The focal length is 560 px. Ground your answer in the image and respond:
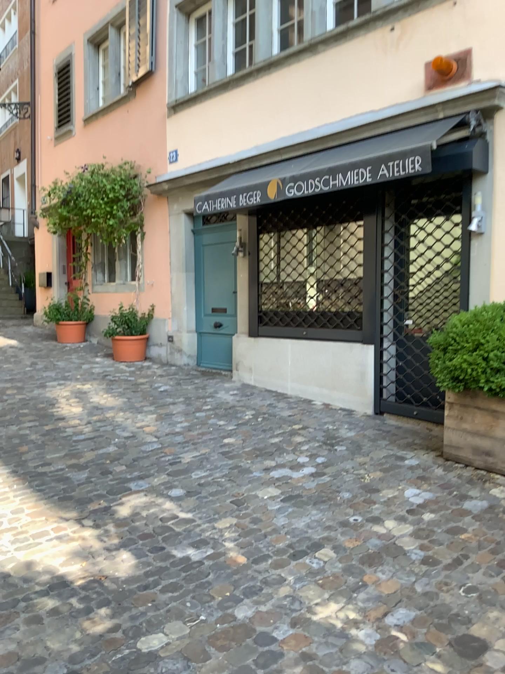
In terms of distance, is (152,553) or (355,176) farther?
(355,176)

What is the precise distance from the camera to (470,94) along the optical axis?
168 inches

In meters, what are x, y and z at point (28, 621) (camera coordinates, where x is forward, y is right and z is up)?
(2.11, -0.85, -1.08)

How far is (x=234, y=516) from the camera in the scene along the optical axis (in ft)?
9.86

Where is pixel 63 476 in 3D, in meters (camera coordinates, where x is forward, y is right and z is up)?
(3.55, -1.21, -0.90)

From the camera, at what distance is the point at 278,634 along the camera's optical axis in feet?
6.69

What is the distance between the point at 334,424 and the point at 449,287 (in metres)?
1.52

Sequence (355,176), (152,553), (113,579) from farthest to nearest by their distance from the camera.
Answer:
(355,176), (152,553), (113,579)

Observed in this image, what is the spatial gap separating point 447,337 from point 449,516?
50.4 inches

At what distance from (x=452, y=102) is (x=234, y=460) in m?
3.20

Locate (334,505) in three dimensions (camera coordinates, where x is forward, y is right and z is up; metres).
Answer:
(3.17, 0.46, -0.97)

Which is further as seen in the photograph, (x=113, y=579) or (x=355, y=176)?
(x=355, y=176)

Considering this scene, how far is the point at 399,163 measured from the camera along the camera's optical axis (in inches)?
161

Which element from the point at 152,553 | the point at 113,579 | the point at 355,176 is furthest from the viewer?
the point at 355,176

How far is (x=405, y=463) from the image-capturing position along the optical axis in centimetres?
388

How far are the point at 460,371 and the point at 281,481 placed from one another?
4.64 feet

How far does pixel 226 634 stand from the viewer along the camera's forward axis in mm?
2035

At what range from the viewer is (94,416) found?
16.1ft

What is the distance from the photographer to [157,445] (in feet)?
13.7

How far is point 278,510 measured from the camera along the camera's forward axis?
3084mm

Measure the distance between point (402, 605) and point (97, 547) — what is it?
55.2 inches

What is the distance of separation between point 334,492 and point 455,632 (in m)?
1.32
